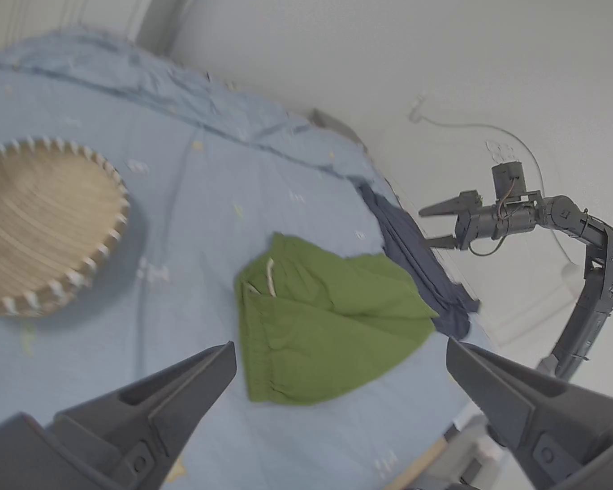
Query: Looking at this photo, what's the depth of the spot at (181, 44)? A rough figure will do.
Result: I'd estimate 1098 mm.
Query: Check whether the distance from the camera to the spot at (436, 341) exceeds 200 mm. Write 1 for yes and 0 for no.
Result: 1
Query: I need the actual distance from the spot at (436, 341) to the spot at (408, 389), not the on-screen one. A rough figure will do.
Result: Approximately 215 mm.
Query: The spot at (222, 52) is it farther from camera than the spot at (408, 389)? Write 1 for yes and 0 for no.
Result: 1
Query: Compute the depth of the spot at (411, 299) in camera coordinates. A rough figure will do.
Result: Roughly 529 mm from the viewpoint.
Query: Am I right that the spot at (436, 142) is closer to the camera than the spot at (210, 336), or not? Write 1 for yes and 0 for no.
Result: 0
